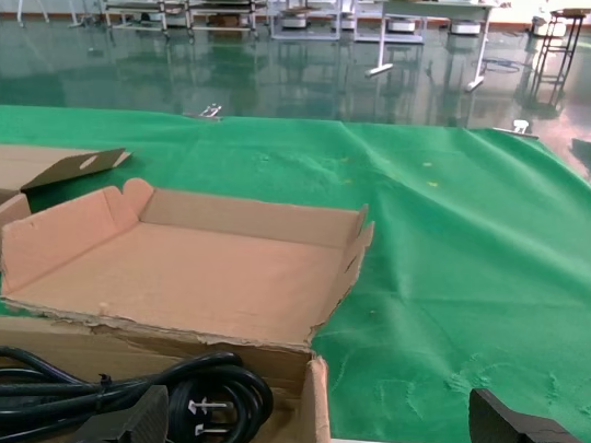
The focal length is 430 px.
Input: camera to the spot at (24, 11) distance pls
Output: Approximately 509.3 centimeters.
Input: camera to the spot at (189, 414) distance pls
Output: Approximately 23.8 centimeters.
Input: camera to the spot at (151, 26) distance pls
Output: Approximately 487.4 centimeters.
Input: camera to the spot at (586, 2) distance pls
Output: Approximately 390.5 centimeters.
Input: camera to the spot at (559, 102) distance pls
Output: Approximately 287.3 centimeters.
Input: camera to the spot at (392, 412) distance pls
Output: Approximately 26.0 centimeters.
